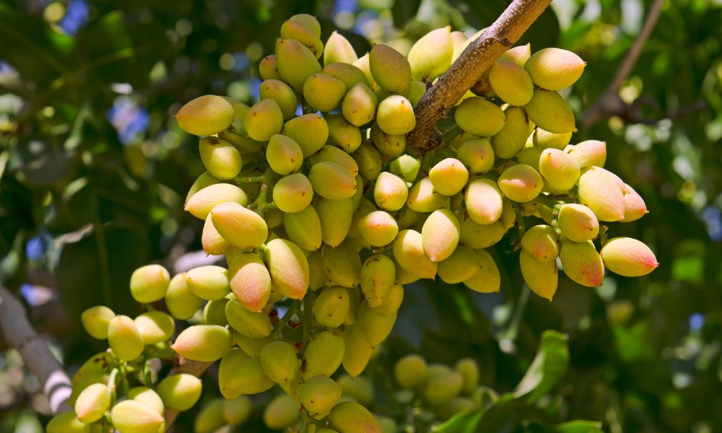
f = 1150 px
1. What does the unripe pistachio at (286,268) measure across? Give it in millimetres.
13
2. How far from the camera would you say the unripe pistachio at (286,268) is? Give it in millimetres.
374
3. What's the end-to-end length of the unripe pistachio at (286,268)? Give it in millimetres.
21
